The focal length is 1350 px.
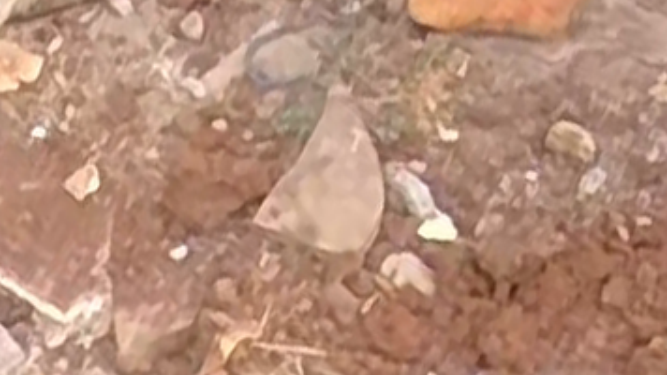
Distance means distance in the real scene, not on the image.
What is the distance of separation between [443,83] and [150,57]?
11.4cm

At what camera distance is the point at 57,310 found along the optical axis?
44.9 centimetres

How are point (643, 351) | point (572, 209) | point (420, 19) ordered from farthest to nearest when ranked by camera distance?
1. point (420, 19)
2. point (572, 209)
3. point (643, 351)

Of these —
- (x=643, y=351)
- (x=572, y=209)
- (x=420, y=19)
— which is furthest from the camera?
(x=420, y=19)

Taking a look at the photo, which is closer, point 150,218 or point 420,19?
point 150,218

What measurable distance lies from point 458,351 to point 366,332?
1.15 inches

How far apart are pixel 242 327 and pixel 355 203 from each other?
5.6 centimetres

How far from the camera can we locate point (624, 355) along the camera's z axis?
1.330 ft

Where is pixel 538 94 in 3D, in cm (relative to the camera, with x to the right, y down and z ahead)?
(7.7, -3.5, 50.3)

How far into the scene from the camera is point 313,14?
53.9cm

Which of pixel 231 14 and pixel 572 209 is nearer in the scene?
pixel 572 209

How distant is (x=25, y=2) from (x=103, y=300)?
16.2 cm

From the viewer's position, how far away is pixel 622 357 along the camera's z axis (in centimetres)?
40.6

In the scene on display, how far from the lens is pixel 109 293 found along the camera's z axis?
450 mm

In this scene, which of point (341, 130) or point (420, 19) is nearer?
point (341, 130)

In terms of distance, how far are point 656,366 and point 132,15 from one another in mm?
262

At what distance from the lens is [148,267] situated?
45.5 cm

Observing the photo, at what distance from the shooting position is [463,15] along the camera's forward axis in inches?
20.13

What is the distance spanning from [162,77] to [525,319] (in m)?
0.179

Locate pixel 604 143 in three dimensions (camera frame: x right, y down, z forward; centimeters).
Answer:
(9.7, -1.6, 47.7)

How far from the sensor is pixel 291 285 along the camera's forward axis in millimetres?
436

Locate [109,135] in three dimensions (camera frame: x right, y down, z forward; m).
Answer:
(-0.081, -0.019, 0.498)

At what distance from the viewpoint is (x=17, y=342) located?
0.446 meters
